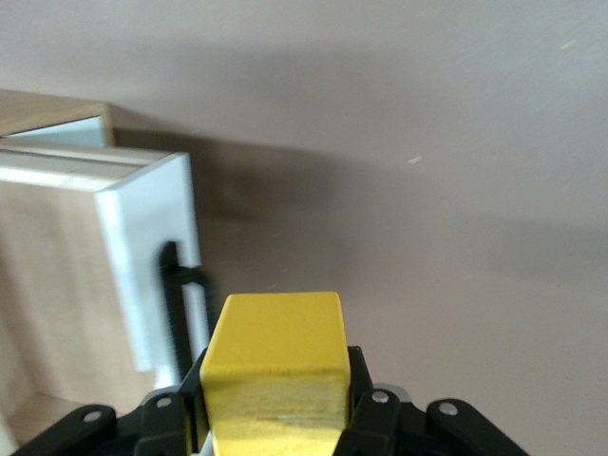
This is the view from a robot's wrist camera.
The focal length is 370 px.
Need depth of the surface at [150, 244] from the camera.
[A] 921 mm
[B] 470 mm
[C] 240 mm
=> [C] 240 mm
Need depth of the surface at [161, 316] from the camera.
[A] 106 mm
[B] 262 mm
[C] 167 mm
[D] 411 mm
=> [B] 262 mm
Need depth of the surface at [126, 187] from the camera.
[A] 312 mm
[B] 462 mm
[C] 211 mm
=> [C] 211 mm
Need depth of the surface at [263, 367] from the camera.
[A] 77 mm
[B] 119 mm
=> [B] 119 mm
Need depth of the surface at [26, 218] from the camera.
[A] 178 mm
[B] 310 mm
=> [B] 310 mm
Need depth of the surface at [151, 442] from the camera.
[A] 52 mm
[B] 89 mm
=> [B] 89 mm
